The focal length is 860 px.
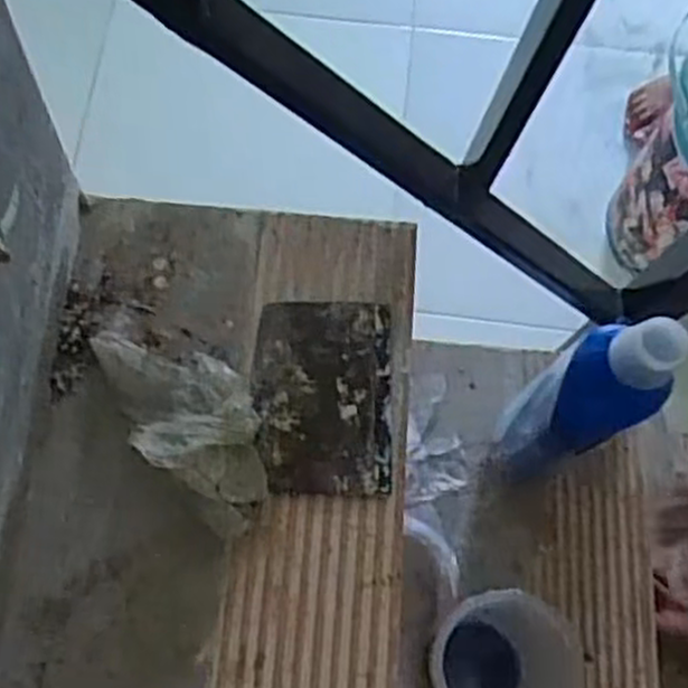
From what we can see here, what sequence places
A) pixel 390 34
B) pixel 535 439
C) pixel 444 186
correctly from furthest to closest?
pixel 390 34
pixel 535 439
pixel 444 186

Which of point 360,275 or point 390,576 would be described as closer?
point 390,576

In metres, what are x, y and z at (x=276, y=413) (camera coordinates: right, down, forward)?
(-0.040, 0.041, 0.506)

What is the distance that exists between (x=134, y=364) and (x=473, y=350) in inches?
13.73

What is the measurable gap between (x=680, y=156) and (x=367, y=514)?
29.04 inches

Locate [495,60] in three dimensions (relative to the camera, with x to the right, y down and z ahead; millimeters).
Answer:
(265, -500, 1534)

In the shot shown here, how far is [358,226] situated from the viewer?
1.807 feet

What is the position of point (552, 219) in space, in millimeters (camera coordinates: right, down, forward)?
(331, -199, 1403)

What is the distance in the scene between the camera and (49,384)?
1.643 feet

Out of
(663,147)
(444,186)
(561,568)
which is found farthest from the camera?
(663,147)

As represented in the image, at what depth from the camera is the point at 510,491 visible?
0.732 metres

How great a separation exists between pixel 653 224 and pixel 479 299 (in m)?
0.245

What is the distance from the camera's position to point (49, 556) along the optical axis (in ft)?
1.561

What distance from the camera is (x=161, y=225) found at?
544mm

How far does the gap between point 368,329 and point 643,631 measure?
1.156 feet

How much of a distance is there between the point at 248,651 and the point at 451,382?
344 mm

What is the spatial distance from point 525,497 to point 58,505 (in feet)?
1.316

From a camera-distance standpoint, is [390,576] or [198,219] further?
[198,219]

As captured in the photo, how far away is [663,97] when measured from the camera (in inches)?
53.20

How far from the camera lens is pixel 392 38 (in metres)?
1.451

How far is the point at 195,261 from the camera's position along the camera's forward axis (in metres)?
0.540

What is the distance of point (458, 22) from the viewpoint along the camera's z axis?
148.1 cm
